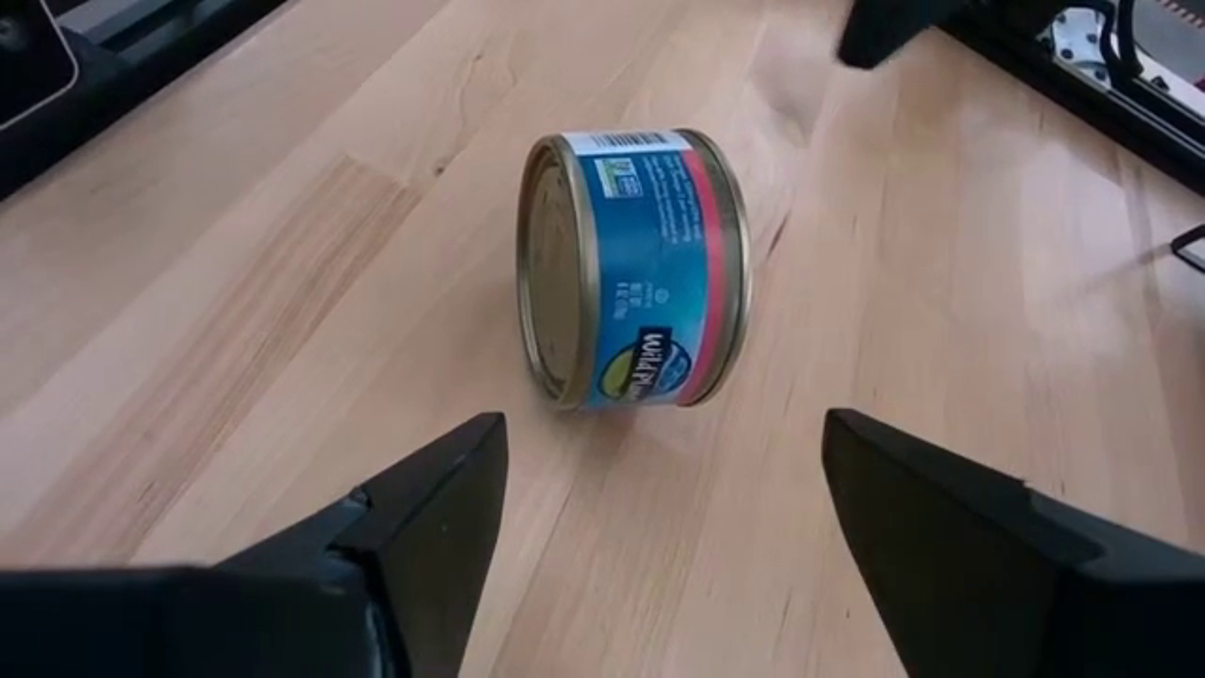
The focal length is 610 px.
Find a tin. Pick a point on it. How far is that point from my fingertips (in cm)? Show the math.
Where the fingertips would meet: at (655, 445), depth ≈ 10.9 cm
Tin: at (633, 232), depth ≈ 14.3 cm
Ahead = object depth - fingertip depth = 14.3 - 10.9 = 3.4 cm
Right of the fingertips ≈ -0.2 cm
Down from the fingertips ≈ -4.4 cm
Total distance = √(ahead² + right² + down²) = √(3.4² + (-0.2)² + (-4.4)²) = 5.6 cm
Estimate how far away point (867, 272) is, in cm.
29.2
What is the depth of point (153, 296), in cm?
17.9
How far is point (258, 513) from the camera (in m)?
0.163
